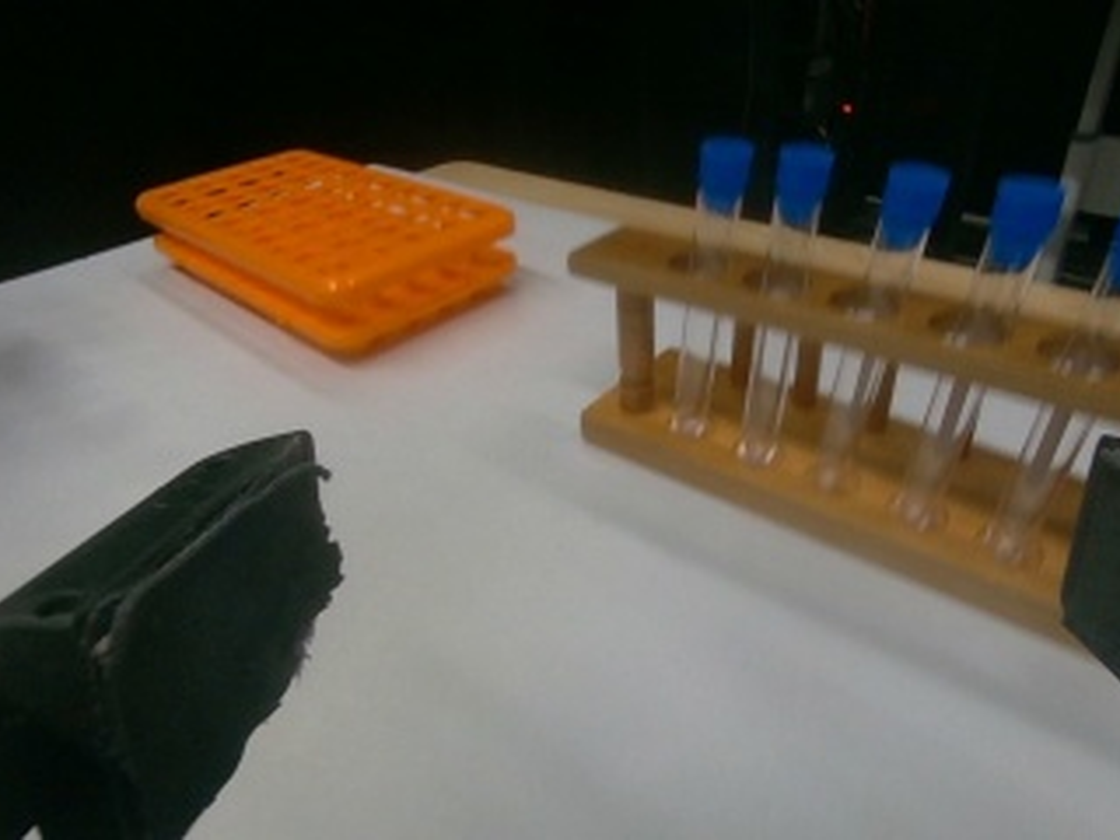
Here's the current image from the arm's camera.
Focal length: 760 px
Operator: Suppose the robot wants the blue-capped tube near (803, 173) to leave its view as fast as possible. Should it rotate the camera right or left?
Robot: left
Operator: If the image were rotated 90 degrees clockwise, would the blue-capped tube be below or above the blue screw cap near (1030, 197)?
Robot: above
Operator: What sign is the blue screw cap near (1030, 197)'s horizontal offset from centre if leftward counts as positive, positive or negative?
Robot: negative
